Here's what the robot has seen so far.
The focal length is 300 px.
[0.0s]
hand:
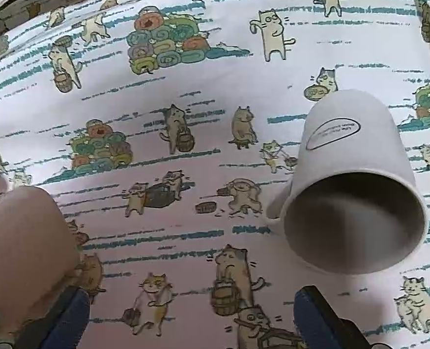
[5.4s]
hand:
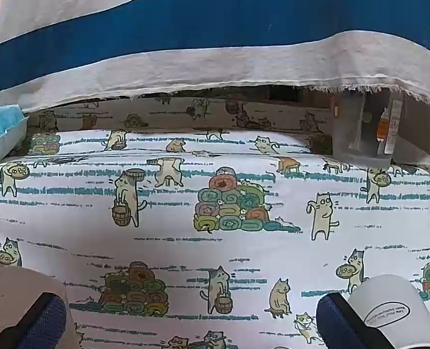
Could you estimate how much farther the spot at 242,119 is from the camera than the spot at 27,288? 29.6 centimetres
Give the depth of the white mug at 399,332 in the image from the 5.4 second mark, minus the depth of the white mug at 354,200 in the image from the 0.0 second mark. -6.4 centimetres
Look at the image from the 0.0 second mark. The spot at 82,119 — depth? 28.5 centimetres
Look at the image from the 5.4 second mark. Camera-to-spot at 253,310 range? 28.5 centimetres
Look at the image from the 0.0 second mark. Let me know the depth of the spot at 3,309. 13.5 centimetres
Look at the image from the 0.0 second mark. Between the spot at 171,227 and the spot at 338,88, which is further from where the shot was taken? The spot at 338,88
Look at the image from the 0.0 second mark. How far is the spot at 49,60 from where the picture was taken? 24.5 centimetres
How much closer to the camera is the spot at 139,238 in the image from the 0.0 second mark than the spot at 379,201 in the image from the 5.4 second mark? 8.6 centimetres
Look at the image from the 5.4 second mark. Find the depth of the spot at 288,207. 29.4 centimetres
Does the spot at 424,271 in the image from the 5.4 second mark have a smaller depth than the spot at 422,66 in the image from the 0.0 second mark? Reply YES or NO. NO
